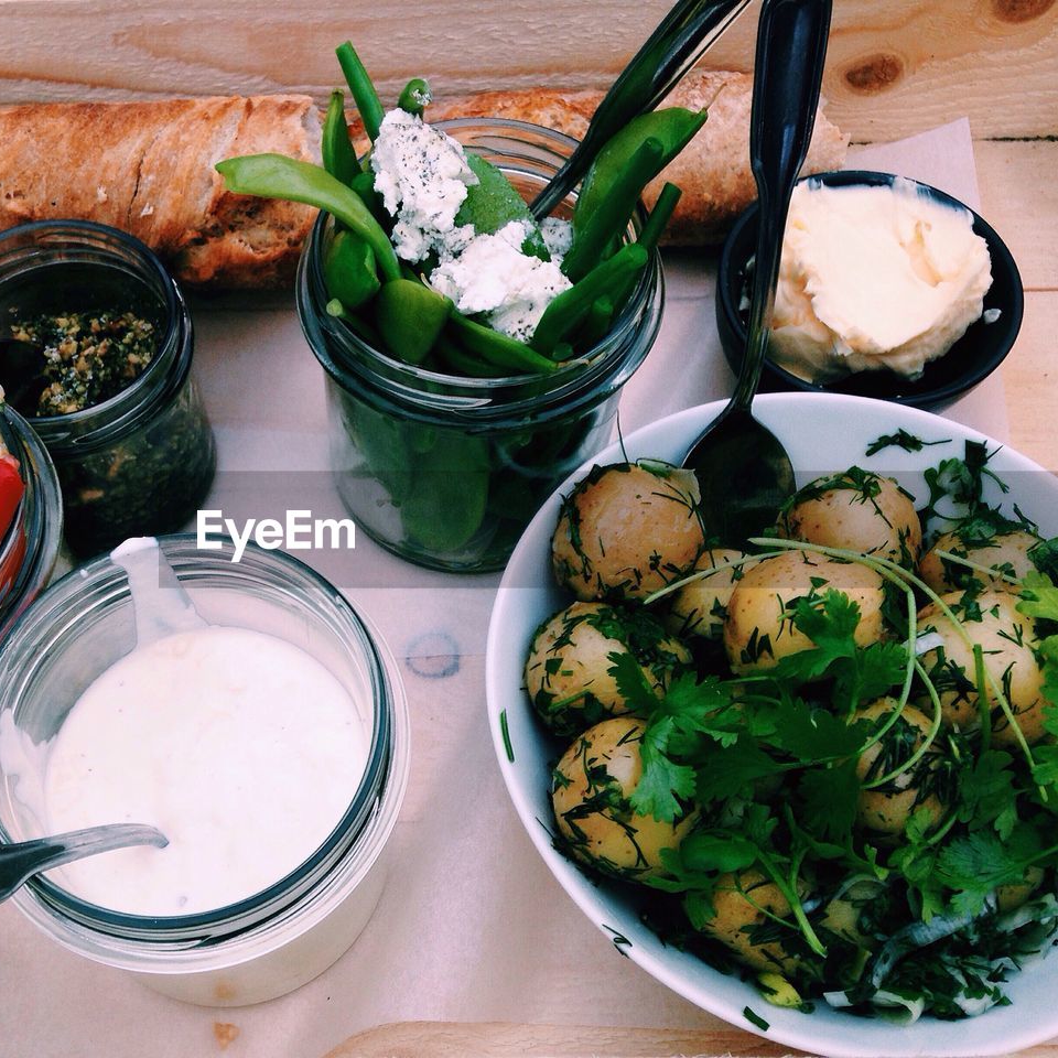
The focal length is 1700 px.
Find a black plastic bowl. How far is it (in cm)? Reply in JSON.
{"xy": [882, 381], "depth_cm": 49.7}
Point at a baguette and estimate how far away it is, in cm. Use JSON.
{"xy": [177, 174], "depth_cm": 50.7}
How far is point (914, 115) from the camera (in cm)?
55.9
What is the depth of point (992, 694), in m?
0.41
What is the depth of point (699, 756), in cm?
40.2
